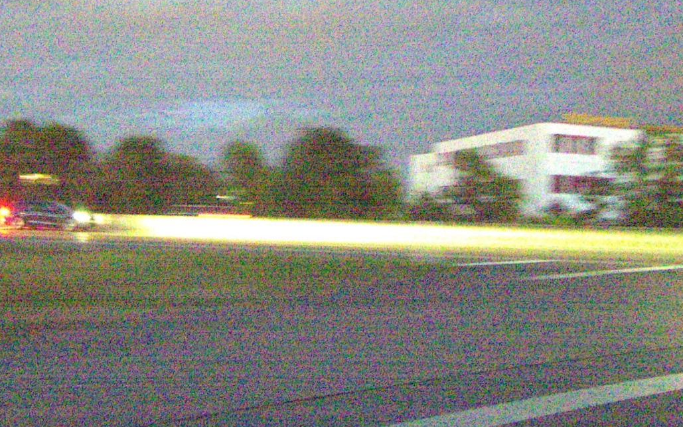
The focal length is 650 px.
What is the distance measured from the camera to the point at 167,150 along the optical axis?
6241 cm

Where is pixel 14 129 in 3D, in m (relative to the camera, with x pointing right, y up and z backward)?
(-37.84, 9.50, -71.01)

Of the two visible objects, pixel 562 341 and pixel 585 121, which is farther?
pixel 585 121

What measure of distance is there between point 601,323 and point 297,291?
4252 millimetres

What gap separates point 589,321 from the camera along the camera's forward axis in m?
8.98

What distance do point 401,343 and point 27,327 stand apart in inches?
148

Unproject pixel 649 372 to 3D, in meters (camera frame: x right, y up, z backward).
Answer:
(2.70, -1.36, -6.38)

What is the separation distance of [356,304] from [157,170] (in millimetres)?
54835

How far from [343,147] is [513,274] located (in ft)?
141

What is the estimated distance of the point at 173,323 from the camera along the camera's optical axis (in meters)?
7.02

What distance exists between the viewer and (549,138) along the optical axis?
8088cm

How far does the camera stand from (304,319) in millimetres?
7842

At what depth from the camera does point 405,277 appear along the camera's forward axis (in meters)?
13.9

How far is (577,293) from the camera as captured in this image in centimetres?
1218

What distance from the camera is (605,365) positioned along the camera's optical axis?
20.8 feet

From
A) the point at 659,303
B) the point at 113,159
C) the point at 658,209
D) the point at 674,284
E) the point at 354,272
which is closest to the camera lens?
the point at 659,303

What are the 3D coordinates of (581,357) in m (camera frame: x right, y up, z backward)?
(2.21, -1.30, -6.59)

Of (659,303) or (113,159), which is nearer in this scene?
(659,303)

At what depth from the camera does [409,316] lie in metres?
8.52

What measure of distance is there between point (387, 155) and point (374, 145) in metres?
2.34

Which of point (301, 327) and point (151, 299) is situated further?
point (151, 299)

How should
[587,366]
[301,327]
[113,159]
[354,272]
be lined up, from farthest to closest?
1. [113,159]
2. [354,272]
3. [301,327]
4. [587,366]

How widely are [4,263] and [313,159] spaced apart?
46.5 meters
